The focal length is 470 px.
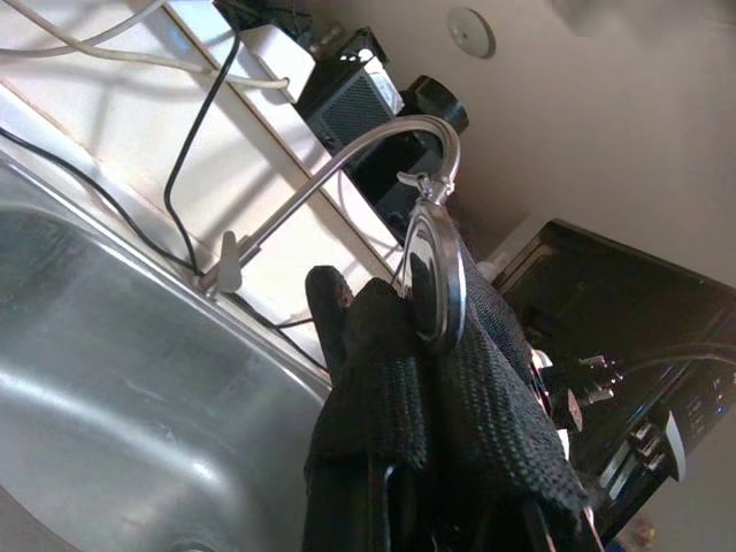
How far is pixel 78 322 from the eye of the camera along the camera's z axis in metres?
0.440

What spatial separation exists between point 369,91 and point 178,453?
552 mm

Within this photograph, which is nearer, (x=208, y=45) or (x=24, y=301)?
(x=24, y=301)

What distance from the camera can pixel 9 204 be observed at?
336mm

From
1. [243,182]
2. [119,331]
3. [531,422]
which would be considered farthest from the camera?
[243,182]

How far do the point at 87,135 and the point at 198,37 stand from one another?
0.151 metres

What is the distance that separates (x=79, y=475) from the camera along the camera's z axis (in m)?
0.434

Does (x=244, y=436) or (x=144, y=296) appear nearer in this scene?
(x=144, y=296)

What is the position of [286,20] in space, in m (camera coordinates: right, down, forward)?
(-0.092, -0.278, 0.499)

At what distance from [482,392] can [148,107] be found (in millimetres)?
533

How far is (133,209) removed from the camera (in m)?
0.512

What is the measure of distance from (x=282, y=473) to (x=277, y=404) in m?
0.085

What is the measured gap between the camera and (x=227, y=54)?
47.6 cm

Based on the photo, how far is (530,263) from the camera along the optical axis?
695 mm

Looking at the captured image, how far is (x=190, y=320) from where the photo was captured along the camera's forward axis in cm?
50.6

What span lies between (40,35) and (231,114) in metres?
0.184

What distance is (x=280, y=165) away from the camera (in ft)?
1.953

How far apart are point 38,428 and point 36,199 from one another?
212 mm

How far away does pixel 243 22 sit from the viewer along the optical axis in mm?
482

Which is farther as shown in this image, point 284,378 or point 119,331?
point 284,378

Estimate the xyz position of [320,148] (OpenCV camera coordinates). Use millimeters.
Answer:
(-64, -158, 575)

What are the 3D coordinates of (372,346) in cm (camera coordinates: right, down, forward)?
(0.0, 1.0, 6.9)

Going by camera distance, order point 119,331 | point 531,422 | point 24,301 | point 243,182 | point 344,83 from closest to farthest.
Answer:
point 531,422
point 24,301
point 119,331
point 243,182
point 344,83
